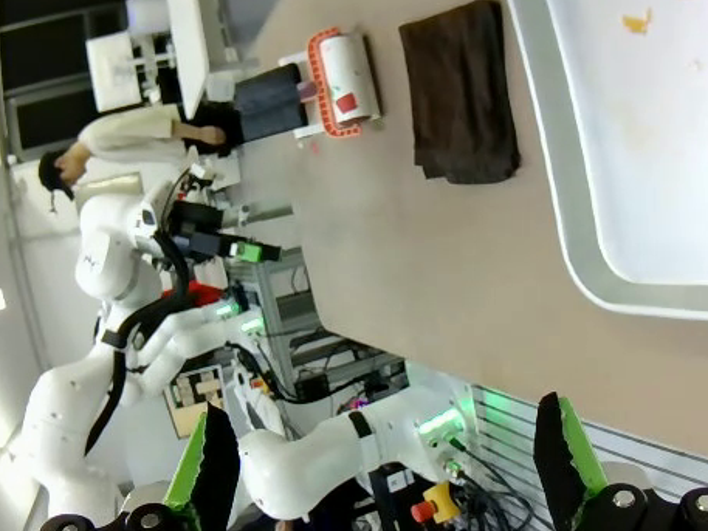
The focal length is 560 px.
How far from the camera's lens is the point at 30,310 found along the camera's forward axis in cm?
513.3

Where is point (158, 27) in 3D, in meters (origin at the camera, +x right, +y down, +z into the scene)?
(-1.805, -2.180, 4.697)

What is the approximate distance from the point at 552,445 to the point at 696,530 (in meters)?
0.043

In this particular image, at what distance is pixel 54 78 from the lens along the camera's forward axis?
554.6 centimetres

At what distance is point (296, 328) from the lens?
7.889 feet

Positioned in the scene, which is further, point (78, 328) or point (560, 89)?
point (78, 328)

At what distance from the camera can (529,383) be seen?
536 mm

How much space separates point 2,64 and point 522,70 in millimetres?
6673

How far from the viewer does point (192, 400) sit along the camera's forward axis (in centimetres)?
318.4

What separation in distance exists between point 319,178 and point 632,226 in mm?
640

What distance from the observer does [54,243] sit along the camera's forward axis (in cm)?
545.5

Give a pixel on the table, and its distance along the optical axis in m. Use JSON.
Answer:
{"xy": [377, 251], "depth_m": 0.797}

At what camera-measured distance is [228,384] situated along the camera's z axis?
129.11 inches

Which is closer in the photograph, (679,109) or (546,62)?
(679,109)

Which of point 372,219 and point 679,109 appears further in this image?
point 372,219

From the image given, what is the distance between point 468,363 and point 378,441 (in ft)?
1.147

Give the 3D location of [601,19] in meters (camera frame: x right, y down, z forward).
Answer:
(0.170, -0.168, 0.338)

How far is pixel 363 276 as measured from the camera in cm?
86.9
